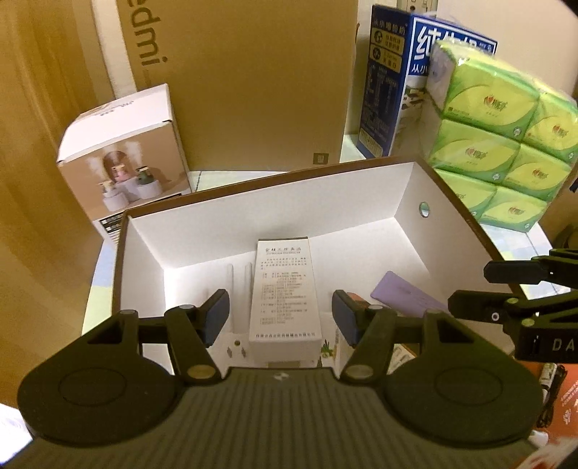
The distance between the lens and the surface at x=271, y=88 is 32.7 cm.
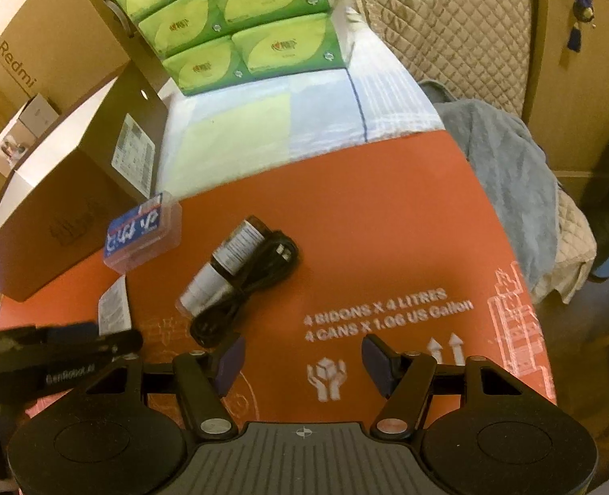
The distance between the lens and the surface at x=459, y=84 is 54.2 cm.
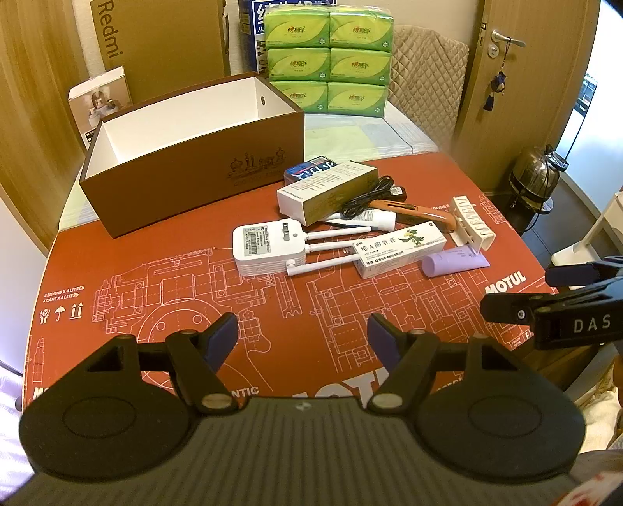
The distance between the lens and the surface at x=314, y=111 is 61.5 cm.
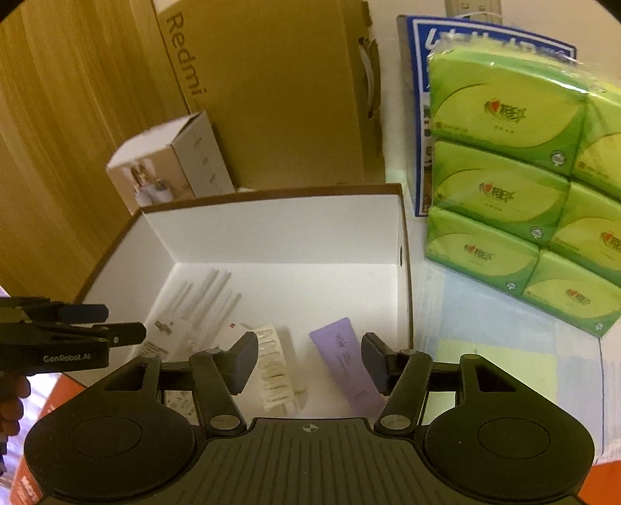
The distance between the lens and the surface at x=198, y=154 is 38.3 cm.
